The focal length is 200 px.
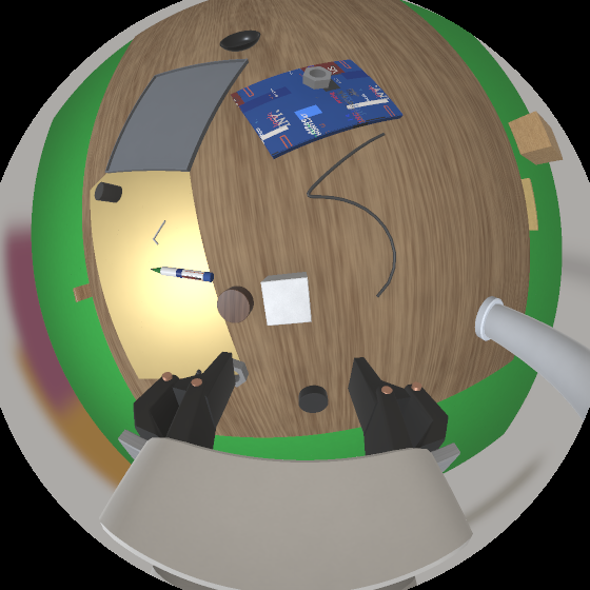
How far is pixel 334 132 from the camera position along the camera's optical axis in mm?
199

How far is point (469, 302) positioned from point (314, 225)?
0.310 meters

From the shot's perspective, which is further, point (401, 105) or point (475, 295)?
point (475, 295)

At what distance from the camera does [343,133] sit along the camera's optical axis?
0.672ft

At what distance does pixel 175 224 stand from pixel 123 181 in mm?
175

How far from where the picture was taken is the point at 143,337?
28.8cm

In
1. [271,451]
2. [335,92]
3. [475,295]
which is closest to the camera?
[335,92]

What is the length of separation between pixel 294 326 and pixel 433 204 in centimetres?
28.1

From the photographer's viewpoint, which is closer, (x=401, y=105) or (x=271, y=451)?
(x=401, y=105)

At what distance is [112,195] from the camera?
0.665 ft

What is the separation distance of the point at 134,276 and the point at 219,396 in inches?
12.50

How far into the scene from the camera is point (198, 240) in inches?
9.70

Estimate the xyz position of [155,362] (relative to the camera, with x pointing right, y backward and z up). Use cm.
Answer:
(-27.4, -30.1, -13.3)

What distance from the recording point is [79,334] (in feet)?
4.286

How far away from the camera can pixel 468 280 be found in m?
0.248

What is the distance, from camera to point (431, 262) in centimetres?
24.5

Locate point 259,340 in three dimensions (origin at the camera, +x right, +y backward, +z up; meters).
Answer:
(-0.052, -0.279, -0.067)
